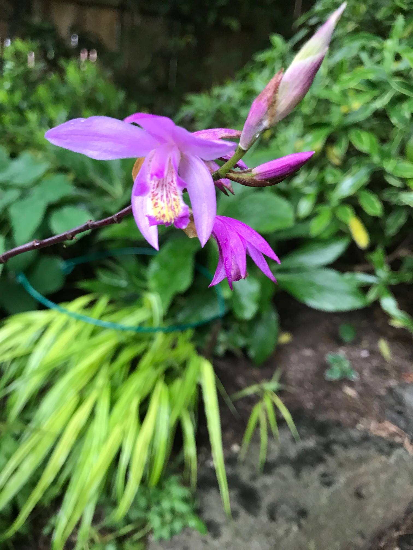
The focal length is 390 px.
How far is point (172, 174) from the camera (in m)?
0.102
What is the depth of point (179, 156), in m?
0.101
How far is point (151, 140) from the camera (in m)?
0.098
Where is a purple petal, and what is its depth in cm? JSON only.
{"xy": [102, 139], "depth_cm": 9.7}
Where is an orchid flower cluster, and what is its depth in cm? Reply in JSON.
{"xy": [199, 163], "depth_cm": 10.1}
